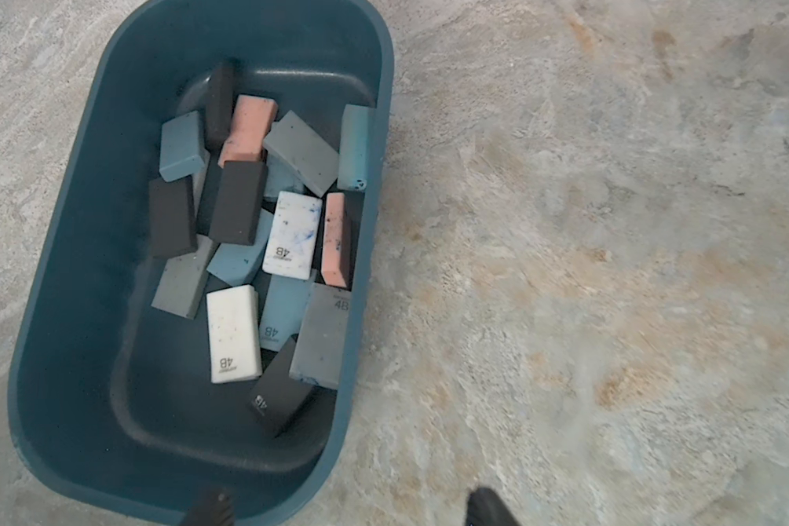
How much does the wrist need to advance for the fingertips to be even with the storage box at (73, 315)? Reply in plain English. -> The approach depth from the fingertips to the storage box at (73, 315) is about 0.161 m.
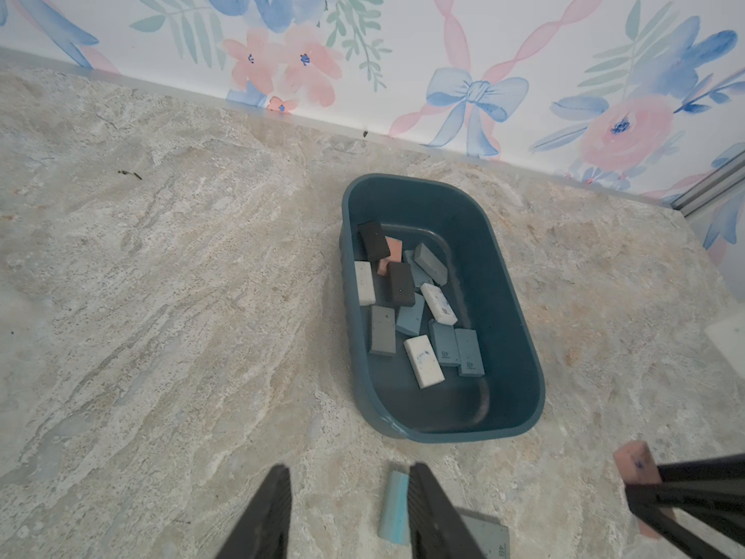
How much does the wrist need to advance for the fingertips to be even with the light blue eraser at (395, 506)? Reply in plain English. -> The approach depth from the fingertips to the light blue eraser at (395, 506) is about 0.101 m.
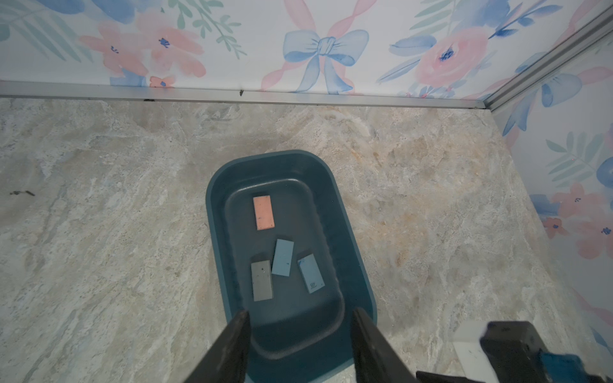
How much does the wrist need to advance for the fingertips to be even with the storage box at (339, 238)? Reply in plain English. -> The approach depth from the fingertips to the storage box at (339, 238) is about 0.176 m.
